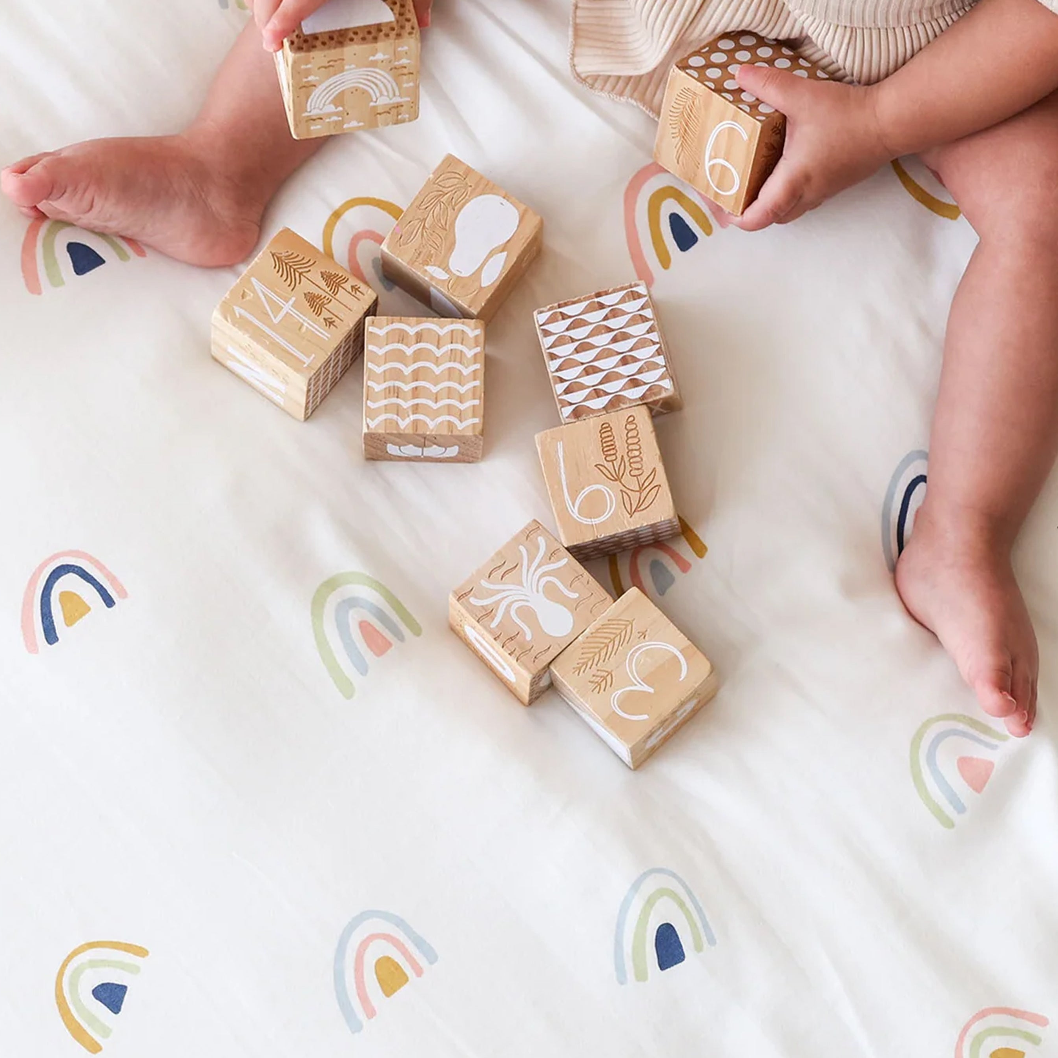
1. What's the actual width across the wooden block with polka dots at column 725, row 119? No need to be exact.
5 cm.
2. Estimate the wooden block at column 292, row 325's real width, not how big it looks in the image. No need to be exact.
6 cm.
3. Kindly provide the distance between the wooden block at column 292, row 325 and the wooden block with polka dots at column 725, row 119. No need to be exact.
18 cm.
